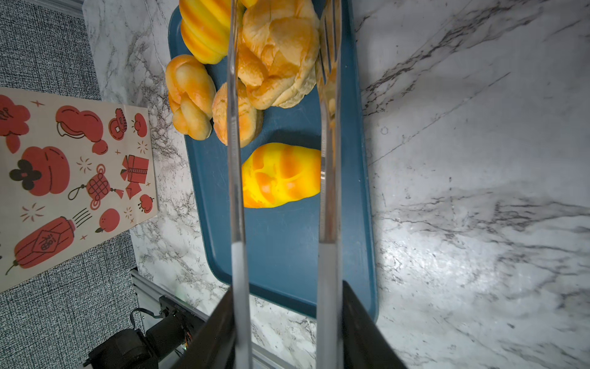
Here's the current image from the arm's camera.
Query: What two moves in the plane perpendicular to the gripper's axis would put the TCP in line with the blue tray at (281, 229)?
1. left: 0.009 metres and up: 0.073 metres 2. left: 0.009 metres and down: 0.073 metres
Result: 2
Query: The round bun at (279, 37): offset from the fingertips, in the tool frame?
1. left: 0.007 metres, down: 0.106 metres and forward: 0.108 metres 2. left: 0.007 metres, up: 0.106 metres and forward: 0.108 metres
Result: 2
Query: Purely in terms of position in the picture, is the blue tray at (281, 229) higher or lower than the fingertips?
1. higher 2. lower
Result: 1
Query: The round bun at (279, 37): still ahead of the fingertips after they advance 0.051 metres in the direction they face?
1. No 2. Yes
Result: 2
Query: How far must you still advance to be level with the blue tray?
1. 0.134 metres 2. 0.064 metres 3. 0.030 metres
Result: 1
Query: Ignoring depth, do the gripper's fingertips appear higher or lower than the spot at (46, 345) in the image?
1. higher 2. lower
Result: 1
